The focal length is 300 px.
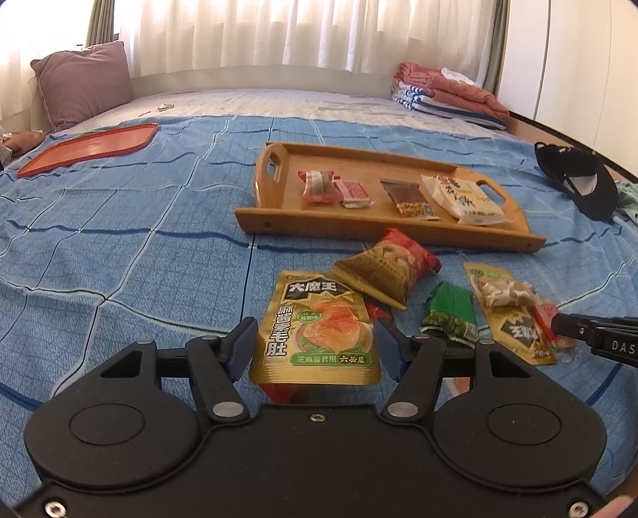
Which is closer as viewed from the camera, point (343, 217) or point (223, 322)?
point (223, 322)

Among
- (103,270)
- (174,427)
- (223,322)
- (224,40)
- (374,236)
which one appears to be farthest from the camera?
(224,40)

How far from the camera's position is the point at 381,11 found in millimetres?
1228

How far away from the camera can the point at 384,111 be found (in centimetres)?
109.8

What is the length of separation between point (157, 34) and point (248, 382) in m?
1.82

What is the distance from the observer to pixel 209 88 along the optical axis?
1398 millimetres

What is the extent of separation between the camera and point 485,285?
0.23 m

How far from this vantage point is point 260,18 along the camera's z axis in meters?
1.20

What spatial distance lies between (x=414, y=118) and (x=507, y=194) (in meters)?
0.84

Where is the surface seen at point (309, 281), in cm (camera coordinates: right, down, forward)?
(-0.6, 1.9, 18.6)

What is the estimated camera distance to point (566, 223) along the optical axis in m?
0.40

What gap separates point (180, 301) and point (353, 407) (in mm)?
179

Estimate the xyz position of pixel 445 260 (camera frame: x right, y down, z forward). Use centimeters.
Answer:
(12.9, 0.9, 28.4)

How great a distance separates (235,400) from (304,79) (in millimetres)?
1691

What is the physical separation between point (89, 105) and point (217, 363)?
59.19 inches

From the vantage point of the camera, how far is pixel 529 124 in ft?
3.71

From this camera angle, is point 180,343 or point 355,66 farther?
point 355,66

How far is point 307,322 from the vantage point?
0.484 ft

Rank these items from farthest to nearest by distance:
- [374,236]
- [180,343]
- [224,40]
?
[224,40] > [374,236] > [180,343]

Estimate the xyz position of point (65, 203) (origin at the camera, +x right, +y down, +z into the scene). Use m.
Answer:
(-0.359, -0.069, 0.306)

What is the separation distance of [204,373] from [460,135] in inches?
40.85

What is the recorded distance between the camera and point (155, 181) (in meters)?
0.37

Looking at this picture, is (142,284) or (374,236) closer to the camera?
(142,284)
